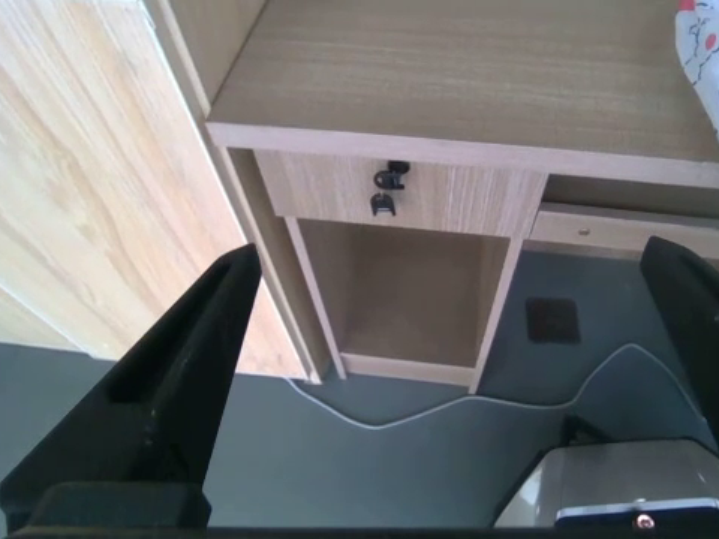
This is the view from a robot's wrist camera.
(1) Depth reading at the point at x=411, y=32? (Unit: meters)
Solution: Roughly 0.52 m
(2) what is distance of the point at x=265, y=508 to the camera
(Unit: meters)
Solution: Roughly 0.93 m
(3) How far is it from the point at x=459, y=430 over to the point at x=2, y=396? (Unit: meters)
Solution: Roughly 0.98 m
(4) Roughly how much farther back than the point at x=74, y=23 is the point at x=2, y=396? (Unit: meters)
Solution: Roughly 0.71 m
